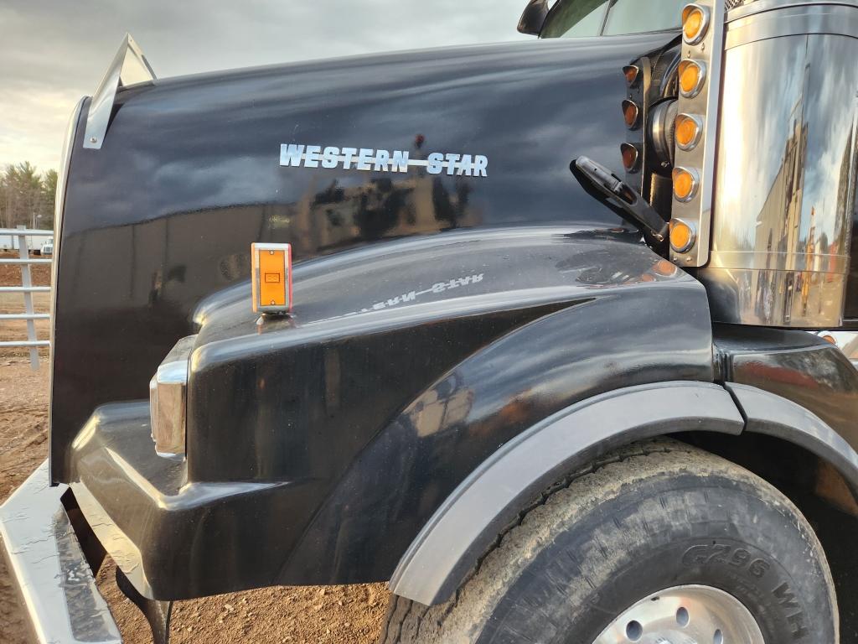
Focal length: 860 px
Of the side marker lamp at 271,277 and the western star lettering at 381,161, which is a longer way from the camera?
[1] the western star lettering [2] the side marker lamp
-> [1]
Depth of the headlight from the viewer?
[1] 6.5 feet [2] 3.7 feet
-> [1]
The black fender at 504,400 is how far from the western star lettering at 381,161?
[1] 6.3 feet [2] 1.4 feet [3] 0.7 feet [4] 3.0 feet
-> [4]
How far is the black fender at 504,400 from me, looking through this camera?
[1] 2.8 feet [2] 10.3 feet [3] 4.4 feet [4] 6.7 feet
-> [4]
